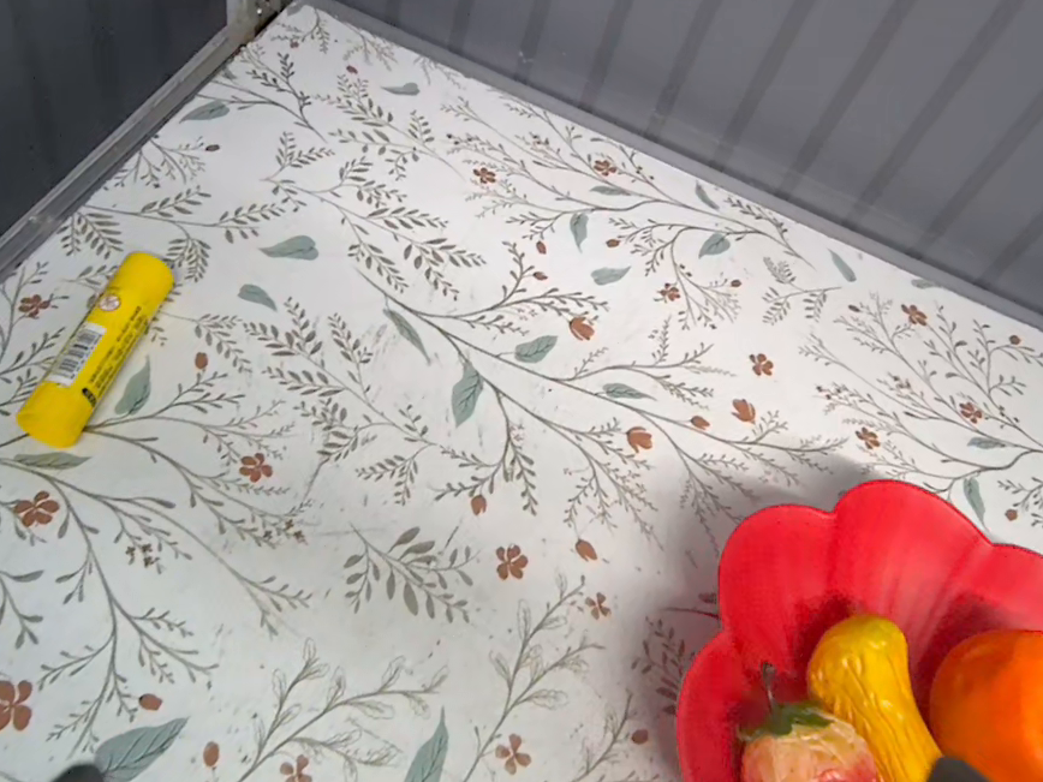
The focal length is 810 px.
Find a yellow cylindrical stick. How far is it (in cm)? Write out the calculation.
Position in the image: (66, 397)
Opposite edges: (38, 440), (159, 259)
Apparent size = sqrt((159 - 38)^2 + (440 - 259)^2) = 218 px
Real size: about 9.8 cm
Distance = focal length * real size / apparent size = 810 * 9.8 / 218 = 36.4 cm
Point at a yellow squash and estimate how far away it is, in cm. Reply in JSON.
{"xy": [859, 672], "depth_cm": 34.8}
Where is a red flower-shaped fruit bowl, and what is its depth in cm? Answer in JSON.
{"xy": [890, 557], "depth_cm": 40.1}
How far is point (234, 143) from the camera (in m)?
0.498
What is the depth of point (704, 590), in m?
0.402
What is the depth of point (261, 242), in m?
0.459
